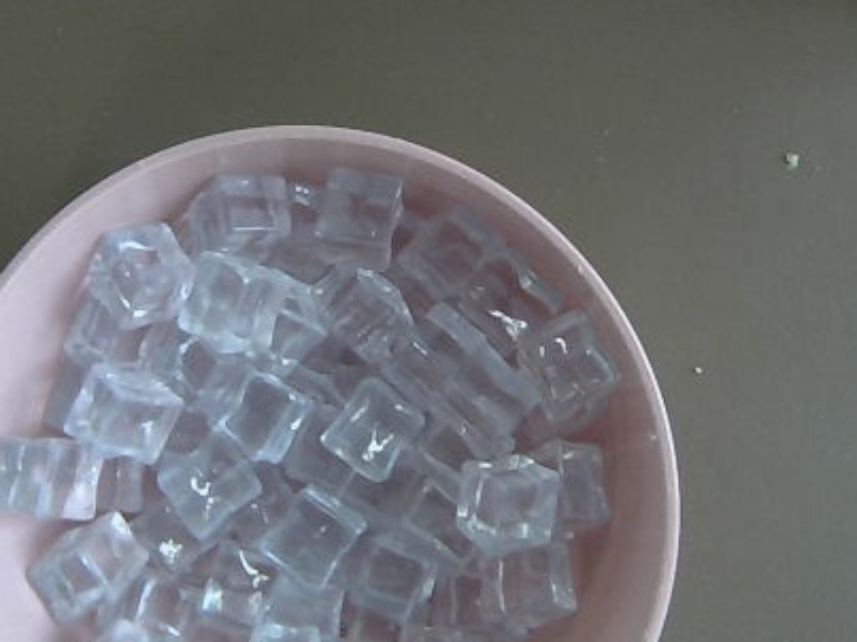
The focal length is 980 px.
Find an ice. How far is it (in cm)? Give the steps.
Location: (43, 475)
Edge pixels: (40, 518), (51, 438)
Span in the image = √((51 - 40)² + (518 - 438)²) = 81 px
Actual span ≈ 2.3 cm
Distance from the camera = focal length × actual span / span in the image = 980 × 2.3 / 81 = 27.8 cm
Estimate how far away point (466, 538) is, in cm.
30.1
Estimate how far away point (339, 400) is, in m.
0.304
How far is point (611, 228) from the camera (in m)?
0.356
